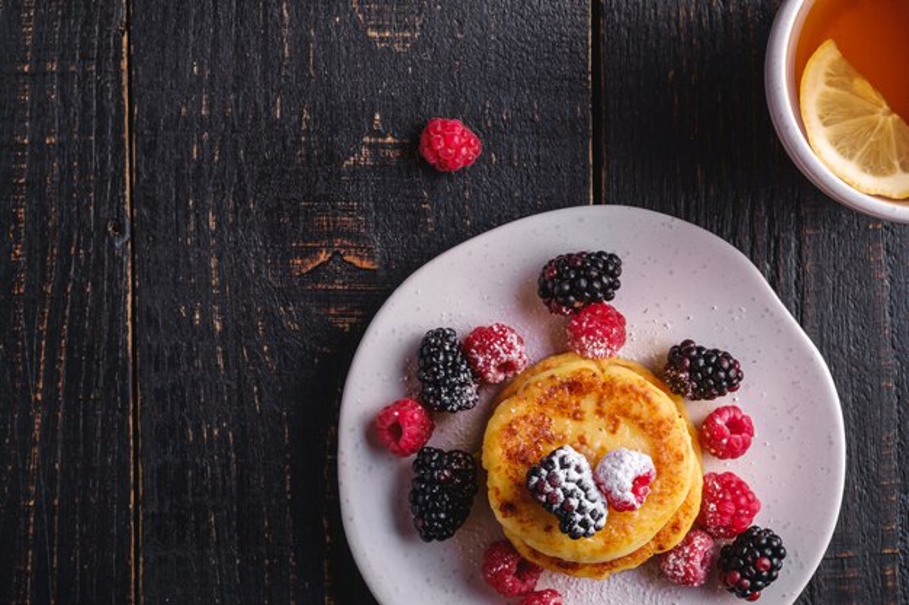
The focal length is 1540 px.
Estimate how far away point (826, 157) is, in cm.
49.5
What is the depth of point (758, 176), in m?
0.533
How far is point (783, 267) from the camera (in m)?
0.532
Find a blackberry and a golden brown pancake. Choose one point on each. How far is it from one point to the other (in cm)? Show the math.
Blackberry: at (442, 492), depth ≈ 49.9 cm
Golden brown pancake: at (591, 433), depth ≈ 50.0 cm
Gap in the image plane ≈ 5.2 cm
Depth gap = 50.0 − 49.9 = 0.1 cm
Straight-line distance = √(gap in the image plane² + depth gap²) = √(5.2² + 0.1²) = 5.2 cm
